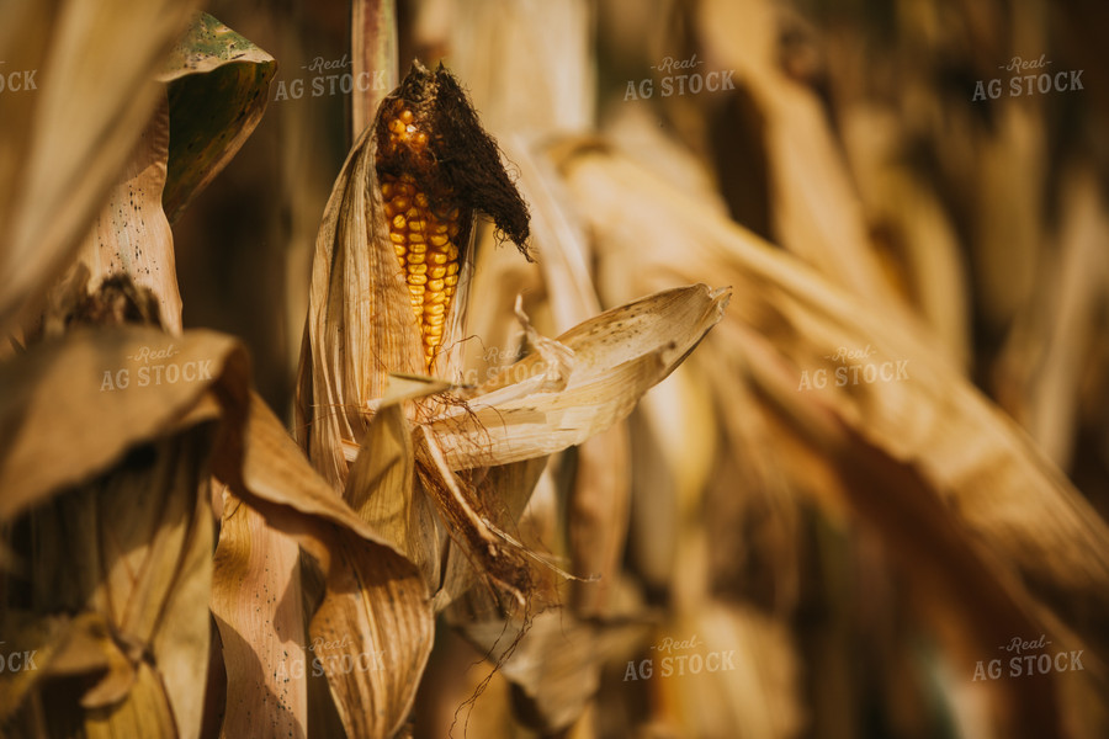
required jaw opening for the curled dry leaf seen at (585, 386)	1.7 inches.
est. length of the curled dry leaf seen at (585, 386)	5.4 inches.
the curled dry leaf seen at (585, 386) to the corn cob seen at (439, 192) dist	4.0 inches.
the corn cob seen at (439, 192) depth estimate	17.8 inches.
